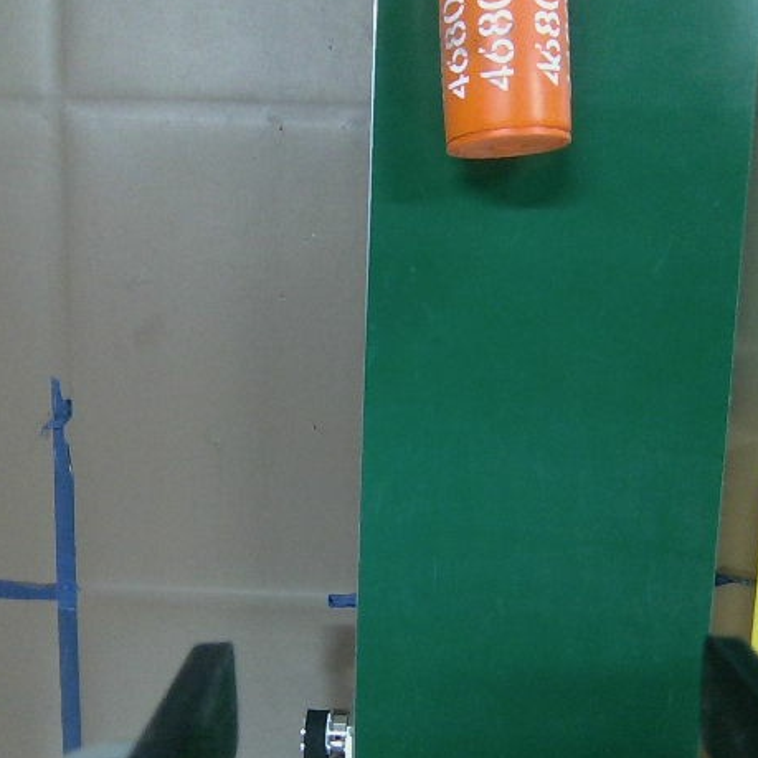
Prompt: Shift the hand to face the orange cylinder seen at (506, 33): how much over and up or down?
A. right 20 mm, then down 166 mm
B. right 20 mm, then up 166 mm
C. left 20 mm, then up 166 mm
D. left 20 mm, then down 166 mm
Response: B

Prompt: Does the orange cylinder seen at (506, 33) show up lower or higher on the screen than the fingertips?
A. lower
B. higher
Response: B

